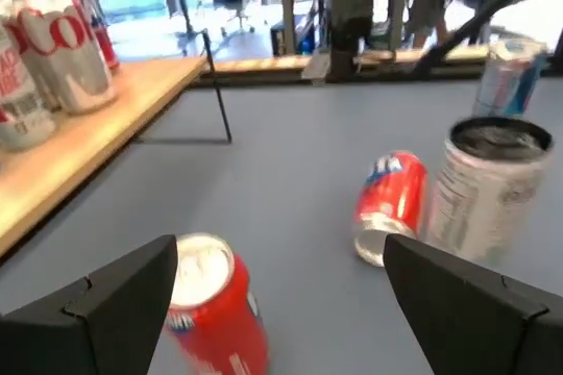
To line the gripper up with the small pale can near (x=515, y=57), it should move 27.2 centimeters right and 6.7 centimeters up.
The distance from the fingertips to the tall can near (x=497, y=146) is 17.2 centimeters.
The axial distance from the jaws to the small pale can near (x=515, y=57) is 28.7 centimeters.
